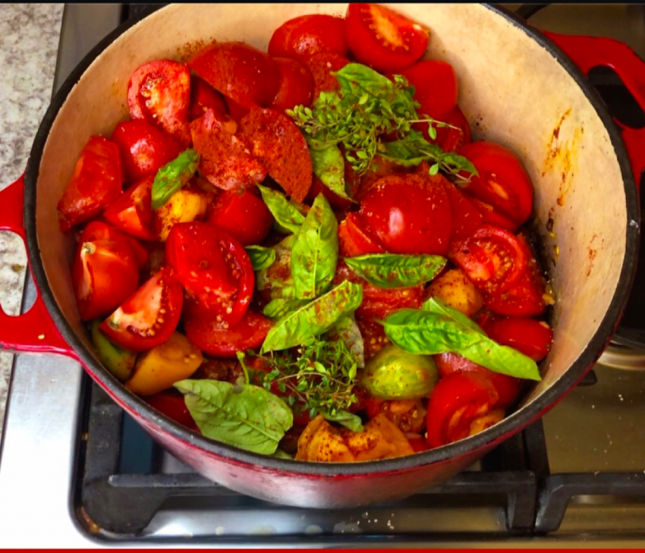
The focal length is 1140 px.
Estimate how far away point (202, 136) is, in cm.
54.2
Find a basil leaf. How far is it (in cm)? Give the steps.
Location: (455, 342)
Edges: (385, 319), (539, 371)
Apparent span = √((539 − 385)² + (371 − 319)²) = 163 px
Actual span ≈ 7.0 cm
Distance from the camera = focal length × actual span / apparent span = 1140 × 7.0 / 163 = 49.0 cm
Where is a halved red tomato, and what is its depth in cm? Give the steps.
Location: (212, 269)
Edges: (178, 223), (243, 314)
Apparent span = √((243 − 178)² + (314 − 223)²) = 112 px
Actual span ≈ 5.0 cm
Distance from the camera = focal length × actual span / apparent span = 1140 × 5.0 / 112 = 50.9 cm
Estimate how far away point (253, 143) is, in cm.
53.9
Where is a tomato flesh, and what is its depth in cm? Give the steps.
Location: (91, 183)
Edges: (65, 231), (112, 142)
Apparent span = √((112 − 65)² + (231 − 142)²) = 101 px
Actual span ≈ 4.7 cm
Distance from the camera = focal length × actual span / apparent span = 1140 × 4.7 / 101 = 53.0 cm
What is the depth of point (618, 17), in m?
0.705
